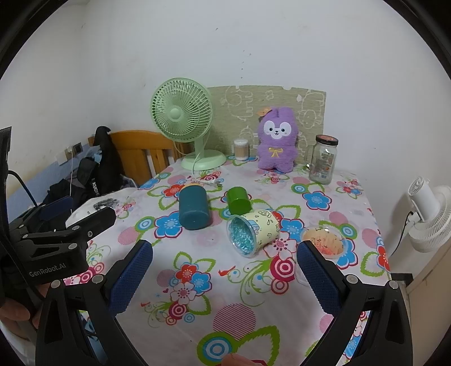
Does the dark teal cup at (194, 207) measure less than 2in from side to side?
No.
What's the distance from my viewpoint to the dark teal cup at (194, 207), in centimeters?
33.7cm.
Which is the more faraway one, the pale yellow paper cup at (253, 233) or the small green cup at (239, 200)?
The small green cup.
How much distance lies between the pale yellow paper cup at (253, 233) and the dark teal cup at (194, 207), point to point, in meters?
0.129m.
